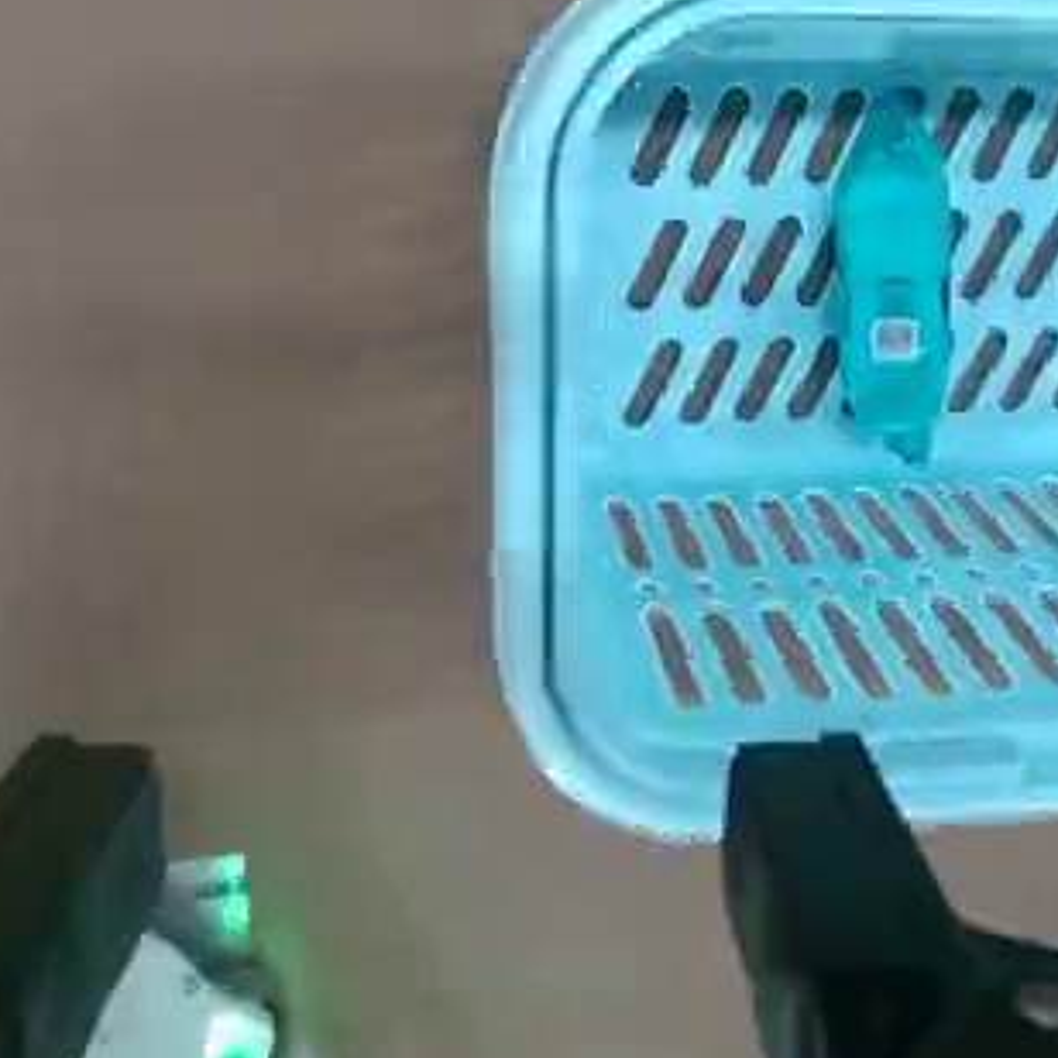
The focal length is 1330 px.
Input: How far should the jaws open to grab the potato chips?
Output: 0.040 metres
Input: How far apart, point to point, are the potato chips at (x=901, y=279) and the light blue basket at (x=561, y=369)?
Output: 0.190 metres
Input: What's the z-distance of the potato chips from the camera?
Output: 0.463 metres
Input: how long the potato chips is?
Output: 0.132 metres
